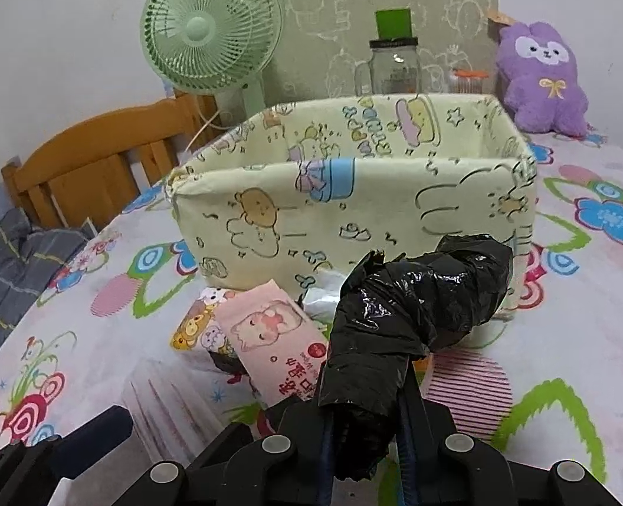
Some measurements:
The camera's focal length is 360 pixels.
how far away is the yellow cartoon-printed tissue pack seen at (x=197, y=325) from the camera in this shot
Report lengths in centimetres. 19.9
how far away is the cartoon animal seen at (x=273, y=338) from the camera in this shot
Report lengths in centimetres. 16.5
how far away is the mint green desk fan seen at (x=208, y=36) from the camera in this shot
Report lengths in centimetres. 40.4
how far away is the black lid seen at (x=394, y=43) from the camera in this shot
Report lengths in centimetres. 43.0
